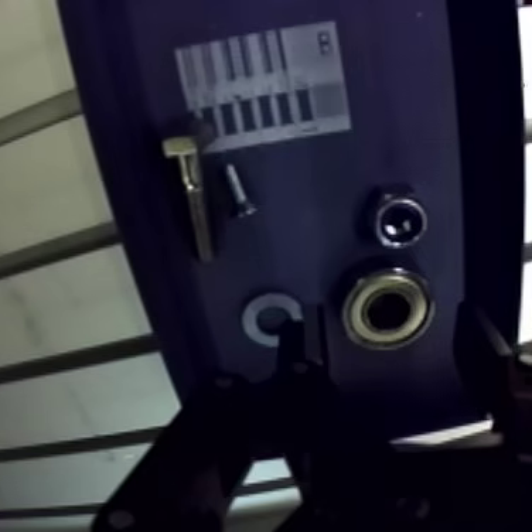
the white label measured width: 2.0 inches
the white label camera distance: 6.3 inches
